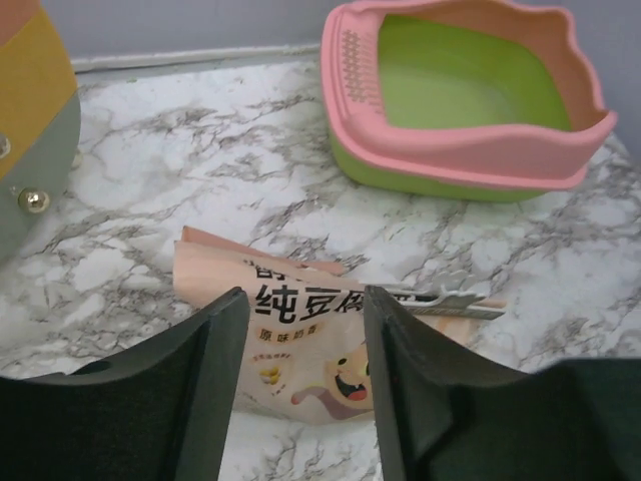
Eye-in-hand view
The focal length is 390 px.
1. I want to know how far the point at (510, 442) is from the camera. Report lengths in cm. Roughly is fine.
approximately 4 centimeters
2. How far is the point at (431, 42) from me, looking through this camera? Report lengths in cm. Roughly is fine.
approximately 60 centimeters
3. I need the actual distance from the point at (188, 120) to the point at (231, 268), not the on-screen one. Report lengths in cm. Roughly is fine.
approximately 33 centimeters
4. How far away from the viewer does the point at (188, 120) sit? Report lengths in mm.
approximately 498 millimeters
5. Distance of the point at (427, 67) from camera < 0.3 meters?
no
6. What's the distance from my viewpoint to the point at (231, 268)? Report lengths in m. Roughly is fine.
approximately 0.25 meters
